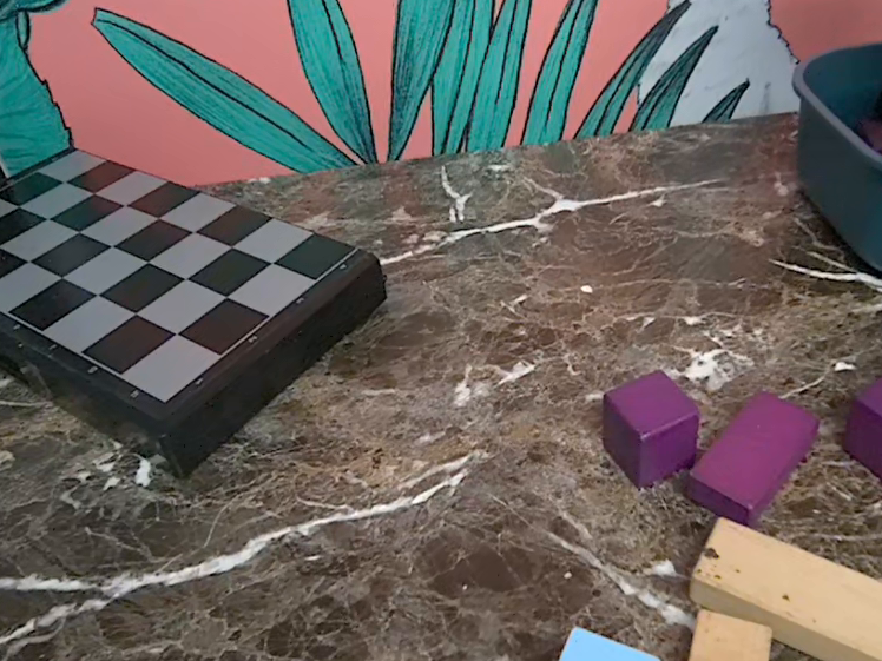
Which way, right or left, should the robot turn its wrist to bring the purple cube at x=650, y=420 to the middle of the picture?
right

Which side border of the image, right or left, has more space between it and the purple cube at x=650, y=420?
left

